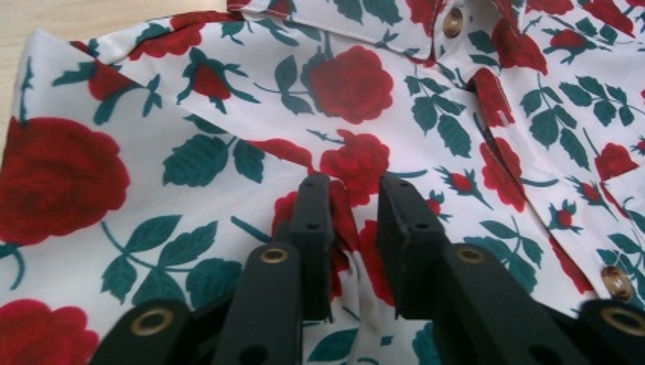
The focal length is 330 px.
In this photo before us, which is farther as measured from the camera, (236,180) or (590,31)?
(590,31)

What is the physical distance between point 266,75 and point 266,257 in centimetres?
8.6

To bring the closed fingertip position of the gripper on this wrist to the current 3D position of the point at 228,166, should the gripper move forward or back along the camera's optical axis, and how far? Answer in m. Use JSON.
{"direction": "back", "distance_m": 0.020}

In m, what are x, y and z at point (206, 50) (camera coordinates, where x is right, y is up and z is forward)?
(-0.044, 0.049, 0.123)

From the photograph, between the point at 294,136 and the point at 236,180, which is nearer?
the point at 236,180

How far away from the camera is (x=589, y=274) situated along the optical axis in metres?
0.120

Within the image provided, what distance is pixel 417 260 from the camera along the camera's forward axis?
0.072 m

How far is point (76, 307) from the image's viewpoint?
0.246ft

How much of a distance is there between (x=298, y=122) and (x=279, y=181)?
41mm

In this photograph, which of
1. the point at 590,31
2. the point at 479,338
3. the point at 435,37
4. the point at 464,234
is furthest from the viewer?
the point at 590,31

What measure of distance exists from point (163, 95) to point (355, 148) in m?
0.075

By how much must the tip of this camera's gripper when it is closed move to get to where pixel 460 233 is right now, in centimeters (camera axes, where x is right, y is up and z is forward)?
(4.0, -1.1, 0.5)

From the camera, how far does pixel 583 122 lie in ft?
0.518

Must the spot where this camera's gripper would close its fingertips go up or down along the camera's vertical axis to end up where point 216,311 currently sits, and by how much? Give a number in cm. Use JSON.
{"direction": "down", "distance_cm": 1.8}

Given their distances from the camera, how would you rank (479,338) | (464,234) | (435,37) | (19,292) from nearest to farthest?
(479,338)
(19,292)
(464,234)
(435,37)

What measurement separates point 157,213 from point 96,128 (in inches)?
1.03

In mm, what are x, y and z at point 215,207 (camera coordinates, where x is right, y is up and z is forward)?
(-29, -7, 89)

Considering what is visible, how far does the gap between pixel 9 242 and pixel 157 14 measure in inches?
4.34

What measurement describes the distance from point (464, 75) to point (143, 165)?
0.463 feet

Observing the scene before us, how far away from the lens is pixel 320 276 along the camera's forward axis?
0.073m

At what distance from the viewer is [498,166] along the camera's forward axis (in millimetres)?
135

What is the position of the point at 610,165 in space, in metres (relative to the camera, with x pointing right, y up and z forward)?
(0.131, 0.008, 0.149)

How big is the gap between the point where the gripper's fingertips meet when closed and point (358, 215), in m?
0.014

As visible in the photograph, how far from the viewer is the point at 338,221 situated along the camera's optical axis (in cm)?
9.3

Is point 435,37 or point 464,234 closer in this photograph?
point 464,234

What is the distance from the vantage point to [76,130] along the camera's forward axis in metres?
0.082

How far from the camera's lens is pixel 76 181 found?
0.081 m
